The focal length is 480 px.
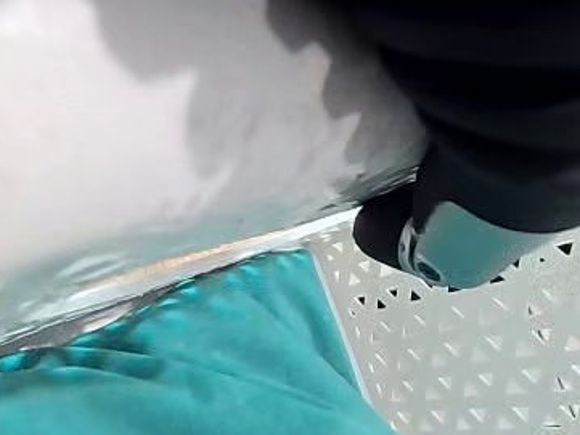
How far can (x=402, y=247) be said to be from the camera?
0.101 m

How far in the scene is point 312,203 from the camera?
0.082 metres

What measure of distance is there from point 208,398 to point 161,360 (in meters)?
0.019

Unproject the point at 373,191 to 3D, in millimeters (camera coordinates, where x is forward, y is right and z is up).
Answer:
(92, 16, 5)

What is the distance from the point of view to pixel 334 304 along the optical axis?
0.248 metres

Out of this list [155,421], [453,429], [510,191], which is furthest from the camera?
[453,429]

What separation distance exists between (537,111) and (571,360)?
0.551 ft

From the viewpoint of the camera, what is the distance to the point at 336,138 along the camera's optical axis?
69 mm

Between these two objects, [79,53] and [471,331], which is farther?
[471,331]

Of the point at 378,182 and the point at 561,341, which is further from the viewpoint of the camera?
the point at 561,341

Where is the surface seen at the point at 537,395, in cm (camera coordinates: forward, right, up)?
(19.7, 9.7, -7.0)

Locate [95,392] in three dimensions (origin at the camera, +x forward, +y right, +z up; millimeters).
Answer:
(137, -54, -48)

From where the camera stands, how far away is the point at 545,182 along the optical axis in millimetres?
64

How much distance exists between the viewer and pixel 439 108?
2.42 inches

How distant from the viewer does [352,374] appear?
23.9 cm

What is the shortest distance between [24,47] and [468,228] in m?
0.068

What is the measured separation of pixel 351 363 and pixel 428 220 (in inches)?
6.66

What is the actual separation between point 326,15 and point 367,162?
1.05 inches

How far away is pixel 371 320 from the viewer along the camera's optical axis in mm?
240

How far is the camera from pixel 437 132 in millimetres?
68

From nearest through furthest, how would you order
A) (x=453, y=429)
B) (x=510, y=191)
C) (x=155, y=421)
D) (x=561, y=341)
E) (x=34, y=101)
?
(x=34, y=101) → (x=510, y=191) → (x=155, y=421) → (x=561, y=341) → (x=453, y=429)

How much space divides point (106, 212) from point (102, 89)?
1.5 centimetres
